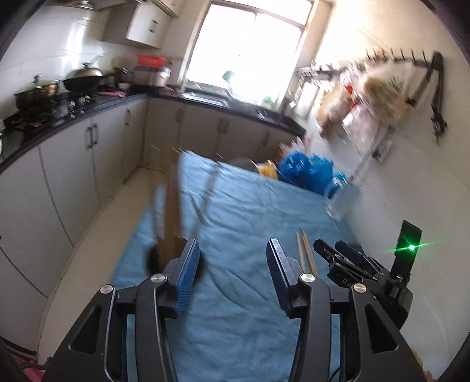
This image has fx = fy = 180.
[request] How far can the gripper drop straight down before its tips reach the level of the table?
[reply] 19.8 centimetres
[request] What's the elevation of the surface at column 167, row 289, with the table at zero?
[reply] 21.4 centimetres
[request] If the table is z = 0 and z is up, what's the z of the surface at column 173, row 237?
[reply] 10.8 centimetres
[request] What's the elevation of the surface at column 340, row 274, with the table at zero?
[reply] 17.7 centimetres
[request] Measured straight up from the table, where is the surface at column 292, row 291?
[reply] 23.2 centimetres
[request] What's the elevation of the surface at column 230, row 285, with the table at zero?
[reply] 0.0 centimetres
